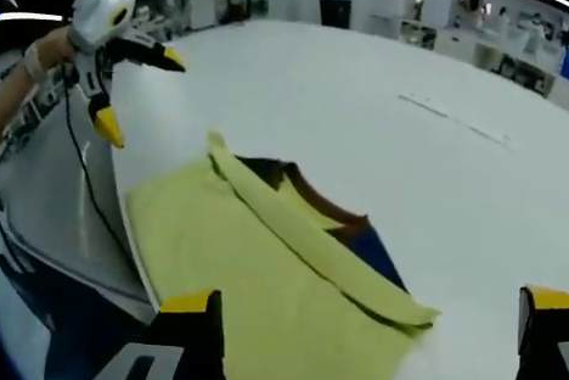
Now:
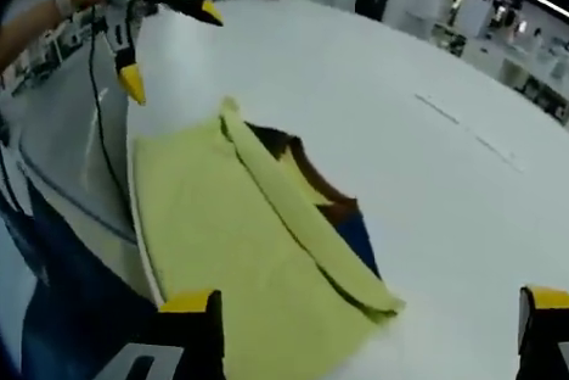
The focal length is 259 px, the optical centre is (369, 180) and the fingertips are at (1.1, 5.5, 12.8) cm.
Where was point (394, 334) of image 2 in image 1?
[432, 345]
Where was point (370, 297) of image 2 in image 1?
[401, 314]
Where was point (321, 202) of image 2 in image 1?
[331, 226]
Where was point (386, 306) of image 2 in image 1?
[419, 319]
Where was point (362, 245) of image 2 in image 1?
[383, 262]
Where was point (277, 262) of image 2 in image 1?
[296, 294]
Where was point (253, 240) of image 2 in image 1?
[269, 278]
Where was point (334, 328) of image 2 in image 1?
[370, 351]
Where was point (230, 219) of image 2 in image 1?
[240, 260]
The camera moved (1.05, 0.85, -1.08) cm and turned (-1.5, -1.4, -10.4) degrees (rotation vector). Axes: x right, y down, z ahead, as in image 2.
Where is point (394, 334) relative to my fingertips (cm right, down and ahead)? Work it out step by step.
Match in image 1: (432, 345)
Lens distortion: too large to triangulate
Estimated depth: about 19.4 cm
Right of the camera: about 2.2 cm
Down from the camera: about 13.3 cm
Offset = (right, down, depth) - fingertips = (2.2, 13.3, 19.4) - (1.1, 5.5, 12.8) = (1.1, 7.8, 6.6) cm
Between the fingers? no
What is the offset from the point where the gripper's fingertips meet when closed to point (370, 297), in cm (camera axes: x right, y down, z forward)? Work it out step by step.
Match in image 1: (401, 314)
Lens distortion: too large to triangulate
Estimated depth: about 21.4 cm
Right of the camera: about 0.1 cm
Down from the camera: about 10.5 cm
Offset = (right, down, depth) - fingertips = (0.1, 10.5, 21.4) - (1.1, 5.5, 12.8) = (-1.0, 5.0, 8.6) cm
Between the fingers? no
